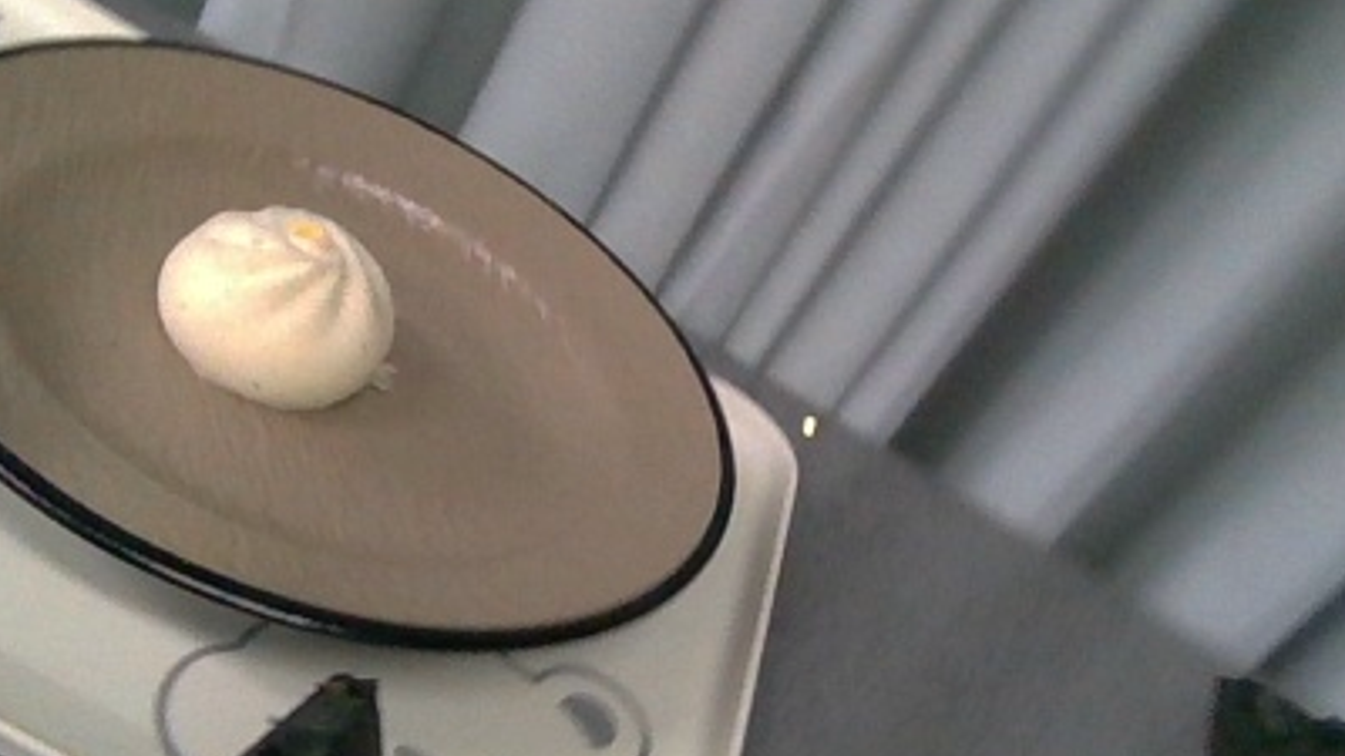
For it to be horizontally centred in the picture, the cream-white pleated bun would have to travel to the right.
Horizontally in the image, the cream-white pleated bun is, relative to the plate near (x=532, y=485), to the left.
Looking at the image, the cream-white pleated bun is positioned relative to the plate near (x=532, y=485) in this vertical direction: up.
